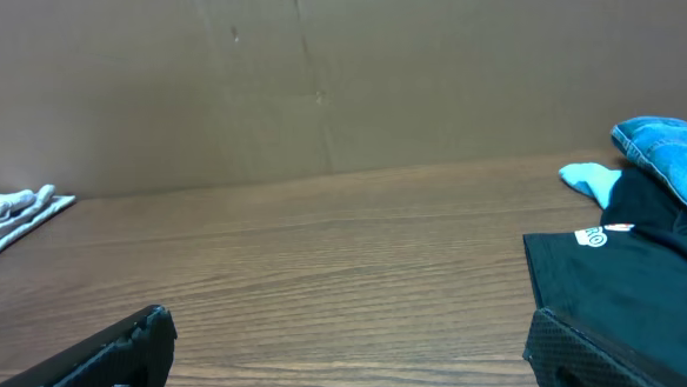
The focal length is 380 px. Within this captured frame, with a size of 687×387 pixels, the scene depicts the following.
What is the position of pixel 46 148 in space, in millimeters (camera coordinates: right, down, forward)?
(-535, -81, 690)

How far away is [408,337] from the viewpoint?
0.318 meters

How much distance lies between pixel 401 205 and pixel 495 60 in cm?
24.9

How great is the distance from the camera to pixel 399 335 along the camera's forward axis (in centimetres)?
32.0

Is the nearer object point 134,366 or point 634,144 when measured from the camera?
point 134,366

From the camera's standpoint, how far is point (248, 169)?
662 mm

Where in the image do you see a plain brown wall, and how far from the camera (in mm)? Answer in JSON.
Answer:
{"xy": [329, 72], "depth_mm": 569}

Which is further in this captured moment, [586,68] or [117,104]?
[117,104]

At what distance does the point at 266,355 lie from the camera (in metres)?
0.325

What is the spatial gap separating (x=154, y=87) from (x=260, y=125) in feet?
0.583

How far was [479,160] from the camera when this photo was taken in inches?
23.66

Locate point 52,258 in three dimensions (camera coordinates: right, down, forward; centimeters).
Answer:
(-41.3, 9.2, 54.5)

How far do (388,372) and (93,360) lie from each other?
0.852 ft

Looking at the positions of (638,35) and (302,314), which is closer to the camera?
(302,314)

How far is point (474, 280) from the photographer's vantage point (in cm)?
36.4

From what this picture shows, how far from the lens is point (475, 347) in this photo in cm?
29.7

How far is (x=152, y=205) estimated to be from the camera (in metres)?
0.655

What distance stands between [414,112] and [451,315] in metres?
0.342
